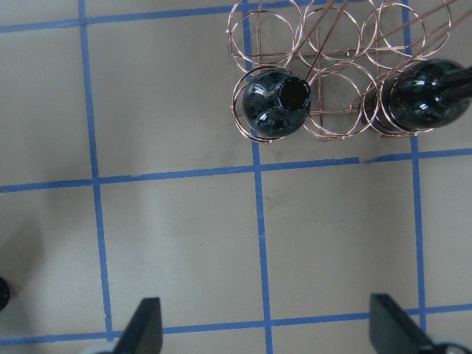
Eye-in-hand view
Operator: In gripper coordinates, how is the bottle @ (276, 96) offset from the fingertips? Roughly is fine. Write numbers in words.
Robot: Right by two centimetres / up by eleven centimetres / forward by twelve centimetres
